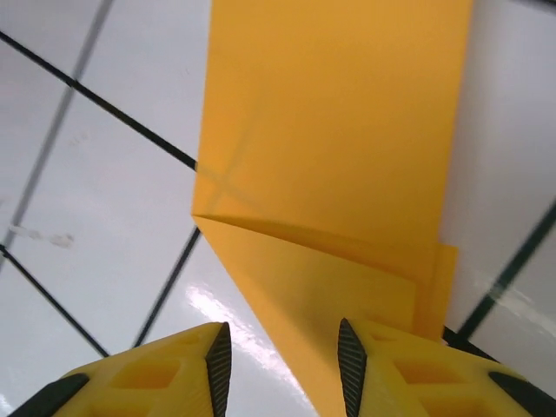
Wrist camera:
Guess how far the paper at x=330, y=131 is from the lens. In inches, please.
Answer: 4.7
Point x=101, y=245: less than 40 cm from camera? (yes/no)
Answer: Yes
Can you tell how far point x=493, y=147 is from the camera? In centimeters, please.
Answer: 10.5
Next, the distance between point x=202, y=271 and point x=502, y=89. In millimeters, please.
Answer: 123
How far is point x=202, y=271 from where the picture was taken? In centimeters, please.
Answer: 14.2
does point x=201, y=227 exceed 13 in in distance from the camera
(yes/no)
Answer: No
